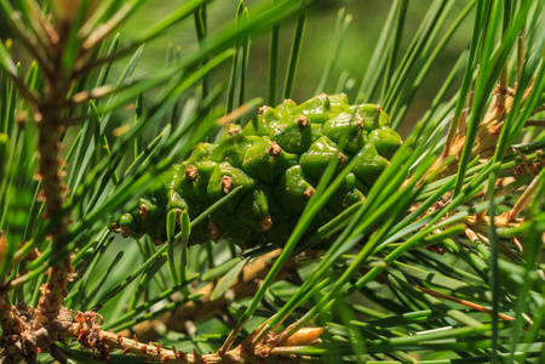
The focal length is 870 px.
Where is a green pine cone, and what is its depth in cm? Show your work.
Pixel: (269, 171)
Edge pixels: (114, 229), (388, 128)
Apparent span = √((388 − 114)² + (229 − 128)²) = 292 px
Physical span ≈ 4.8 cm
Distance = focal length × physical span ÷ apparent span = 870 × 4.8 ÷ 292 = 14.3 cm
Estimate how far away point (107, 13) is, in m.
0.112
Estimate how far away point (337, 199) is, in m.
0.138
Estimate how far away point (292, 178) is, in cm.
14.0
